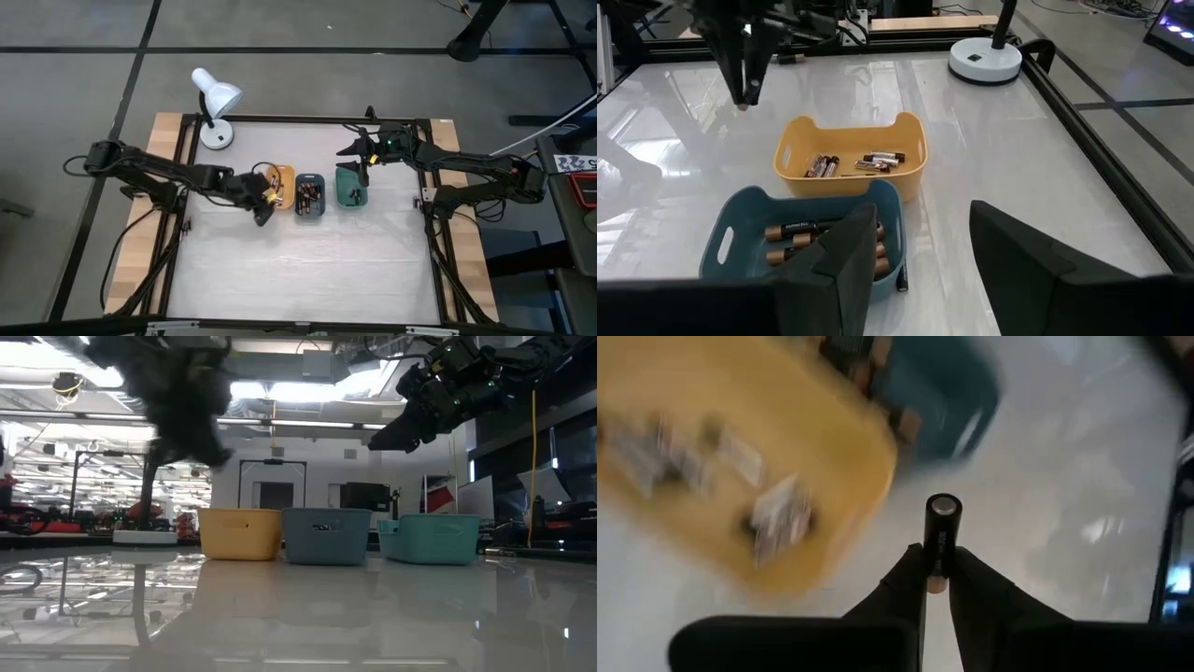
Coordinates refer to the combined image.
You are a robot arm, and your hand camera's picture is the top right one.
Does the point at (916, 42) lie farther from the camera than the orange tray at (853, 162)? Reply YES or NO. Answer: YES
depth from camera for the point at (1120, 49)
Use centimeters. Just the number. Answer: 250.3
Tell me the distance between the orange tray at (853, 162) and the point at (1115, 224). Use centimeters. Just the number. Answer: 29.7
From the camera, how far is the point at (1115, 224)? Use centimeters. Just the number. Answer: 31.5
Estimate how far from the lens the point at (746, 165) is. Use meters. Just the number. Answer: 0.386
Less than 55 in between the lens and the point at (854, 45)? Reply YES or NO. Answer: YES
